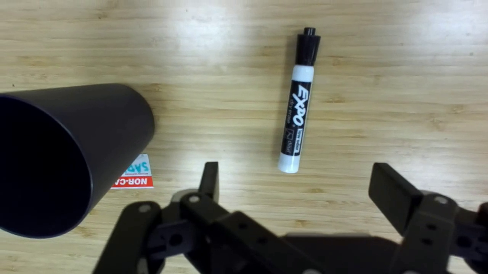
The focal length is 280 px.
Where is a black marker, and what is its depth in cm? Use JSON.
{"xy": [297, 113], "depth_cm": 23.4}
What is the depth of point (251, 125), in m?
0.261
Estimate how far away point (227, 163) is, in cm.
27.5
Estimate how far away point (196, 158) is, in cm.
27.6
